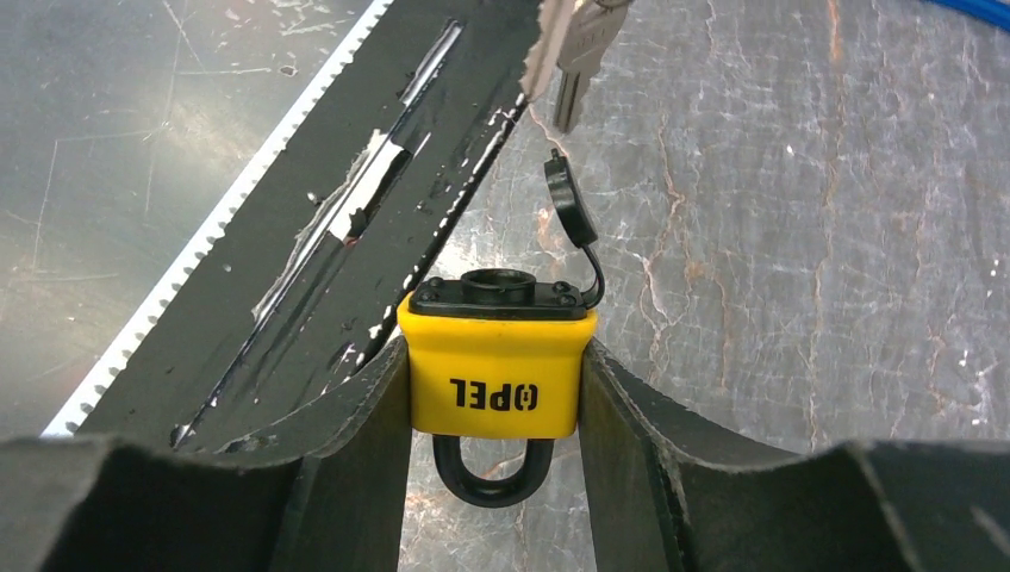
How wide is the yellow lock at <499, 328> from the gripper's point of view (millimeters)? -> 42 mm
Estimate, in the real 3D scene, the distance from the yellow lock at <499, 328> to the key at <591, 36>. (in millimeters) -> 64 mm
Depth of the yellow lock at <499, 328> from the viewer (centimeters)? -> 12.1 cm
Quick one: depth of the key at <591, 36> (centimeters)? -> 9.3 cm
